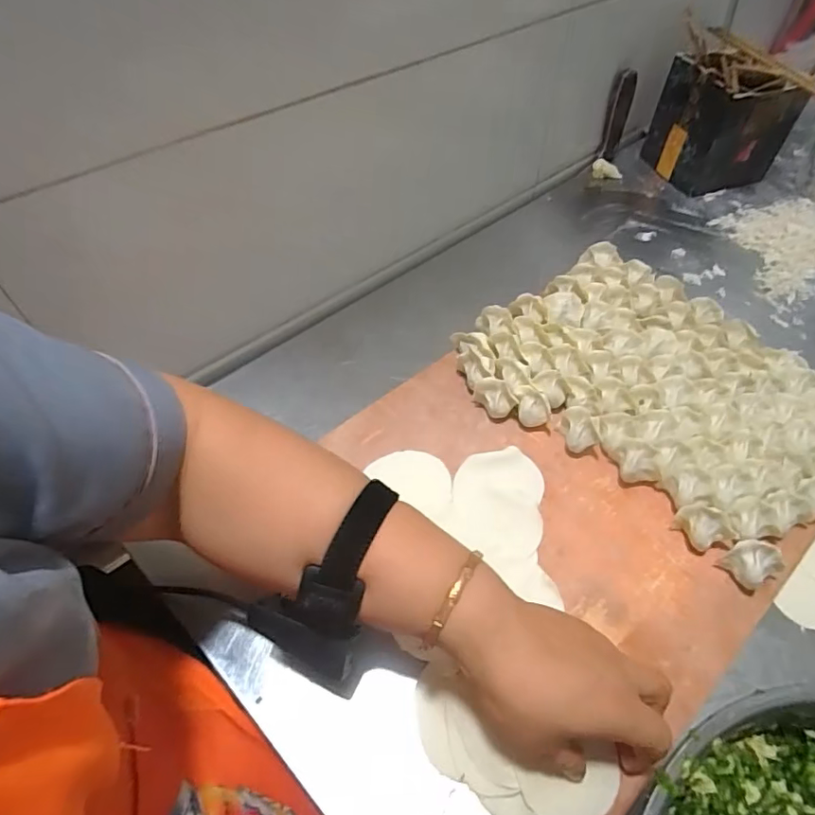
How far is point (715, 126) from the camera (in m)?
0.670
